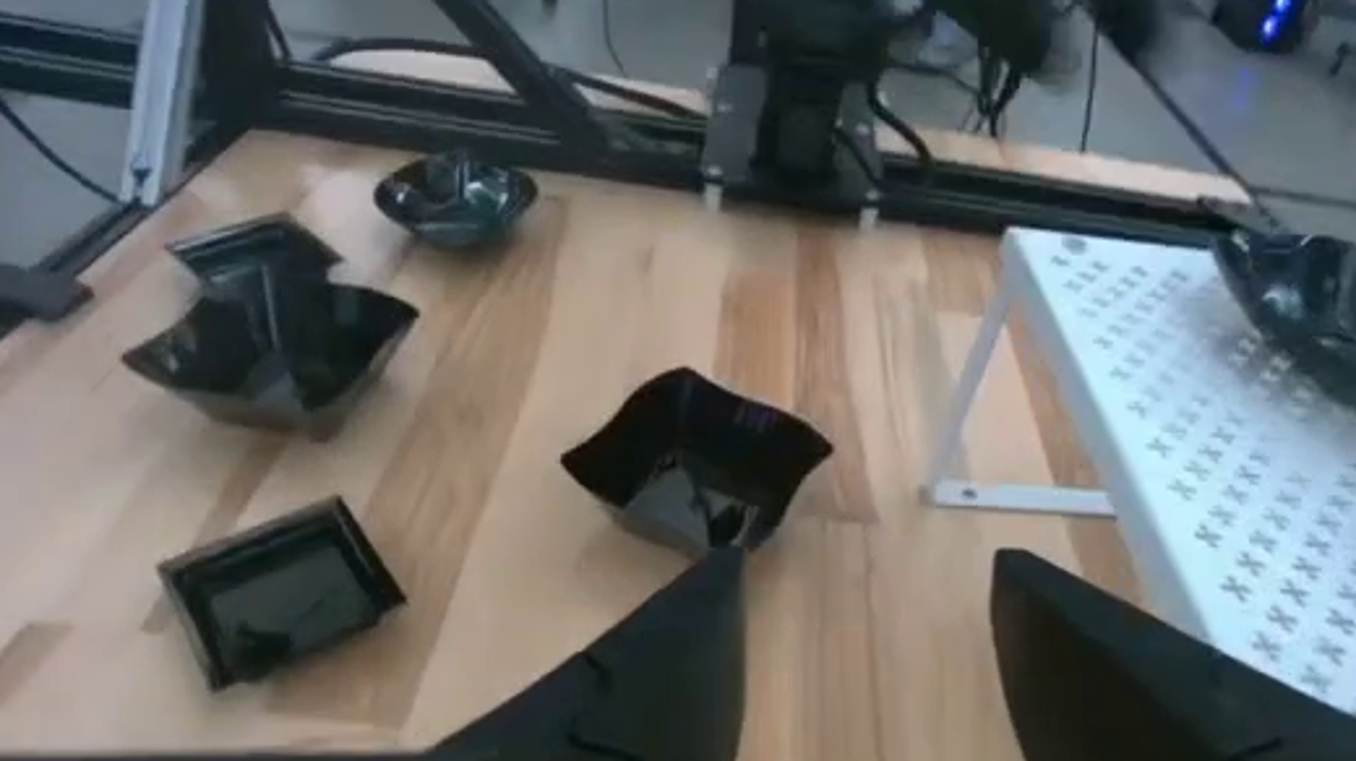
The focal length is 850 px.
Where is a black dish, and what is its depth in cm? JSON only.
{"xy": [700, 459], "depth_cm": 37.0}
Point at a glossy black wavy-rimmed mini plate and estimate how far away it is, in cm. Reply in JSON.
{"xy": [457, 196], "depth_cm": 49.4}
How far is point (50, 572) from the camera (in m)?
0.30
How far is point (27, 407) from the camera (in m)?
0.36
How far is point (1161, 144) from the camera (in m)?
3.24
